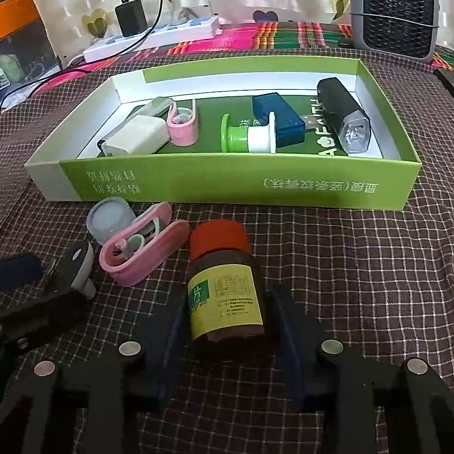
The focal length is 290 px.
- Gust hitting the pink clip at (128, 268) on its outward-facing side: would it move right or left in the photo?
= right
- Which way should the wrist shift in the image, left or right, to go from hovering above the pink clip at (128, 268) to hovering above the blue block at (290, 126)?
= right
